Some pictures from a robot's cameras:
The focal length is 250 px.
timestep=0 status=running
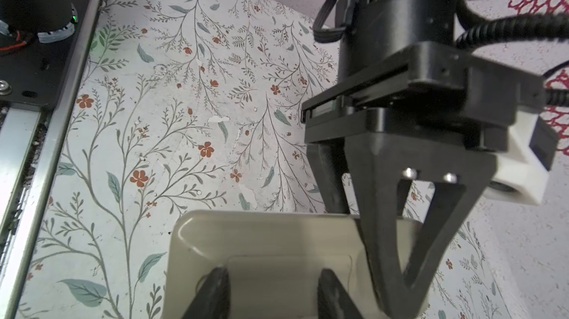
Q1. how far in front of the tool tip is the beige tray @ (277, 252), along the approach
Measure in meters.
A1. 0.012 meters

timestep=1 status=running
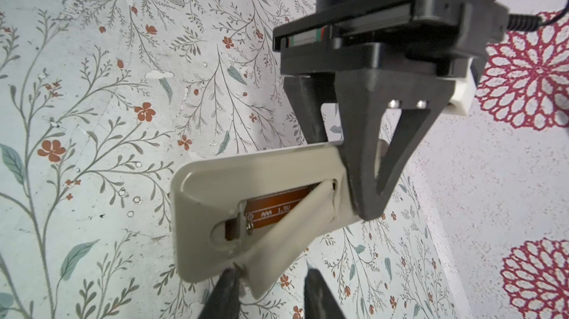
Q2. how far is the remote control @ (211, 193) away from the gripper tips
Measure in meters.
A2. 0.038 meters

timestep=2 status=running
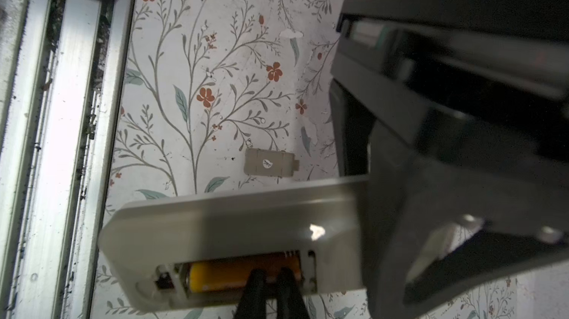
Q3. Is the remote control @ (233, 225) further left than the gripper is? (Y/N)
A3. Y

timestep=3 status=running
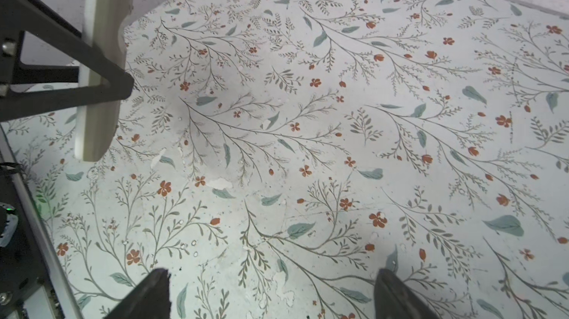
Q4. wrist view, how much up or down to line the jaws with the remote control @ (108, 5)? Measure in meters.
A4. 0.086 meters up

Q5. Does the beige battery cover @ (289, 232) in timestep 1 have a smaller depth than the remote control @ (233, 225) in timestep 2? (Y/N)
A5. N

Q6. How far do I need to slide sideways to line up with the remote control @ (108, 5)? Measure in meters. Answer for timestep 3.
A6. 0.098 meters to the left

